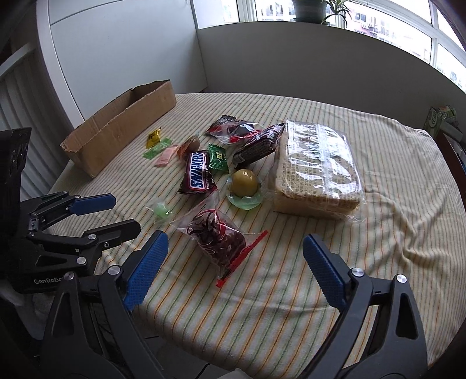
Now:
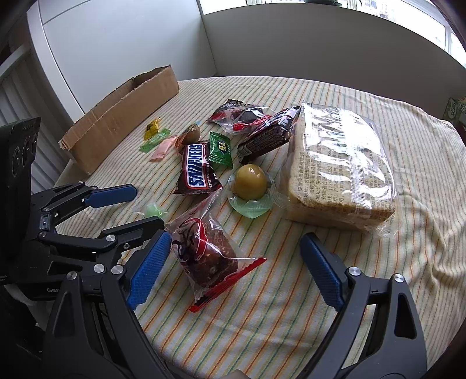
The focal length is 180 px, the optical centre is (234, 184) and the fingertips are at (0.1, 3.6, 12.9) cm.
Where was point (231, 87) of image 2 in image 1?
[224, 103]
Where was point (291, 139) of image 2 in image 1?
[277, 149]
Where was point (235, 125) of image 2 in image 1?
[231, 138]
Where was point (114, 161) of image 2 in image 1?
[119, 165]
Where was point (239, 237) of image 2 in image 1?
[237, 226]
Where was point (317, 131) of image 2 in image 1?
[297, 143]
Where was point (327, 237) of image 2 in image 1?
[307, 224]
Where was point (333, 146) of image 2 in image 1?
[309, 154]
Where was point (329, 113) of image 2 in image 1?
[307, 129]
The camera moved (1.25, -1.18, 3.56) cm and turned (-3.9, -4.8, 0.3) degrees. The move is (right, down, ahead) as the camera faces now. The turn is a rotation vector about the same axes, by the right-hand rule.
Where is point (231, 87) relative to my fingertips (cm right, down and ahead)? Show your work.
Match in image 1: (224, 103)
Lens distortion: too large to triangulate
Depth ~ 28.7 cm
Right of the camera ~ -0.5 cm
Down from the camera ~ -17.1 cm
Offset = (right, down, depth) - fingertips = (-0.5, -17.1, 28.7) - (0.1, 3.6, 12.9) = (-0.6, -20.7, 15.8) cm
Would the fingertips close on that exact spot? no
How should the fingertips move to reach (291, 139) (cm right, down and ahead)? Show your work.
Match in image 1: (277, 149)
Lens distortion: small
Without the rotation = (277, 149) rotated by (3.9, 4.8, -0.3) degrees = (294, 135)
Disparity in y = 135 - 139 = -4 px, too small to triangulate
Depth ~ 12.9 cm
Right of the camera ~ 4.4 cm
Down from the camera ~ -3.4 cm
Offset = (right, down, depth) - fingertips = (4.4, -3.4, 12.9) - (0.1, 3.6, 12.9) = (4.3, -7.0, 0.0) cm
Would the fingertips close on that exact spot? no
